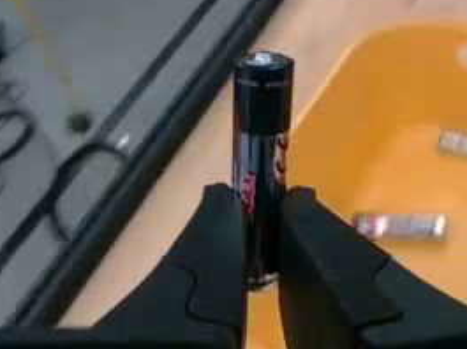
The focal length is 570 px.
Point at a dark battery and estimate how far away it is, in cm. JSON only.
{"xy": [263, 134], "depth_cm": 9.7}
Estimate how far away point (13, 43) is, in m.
2.830
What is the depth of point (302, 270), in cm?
8.3
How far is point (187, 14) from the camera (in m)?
2.375
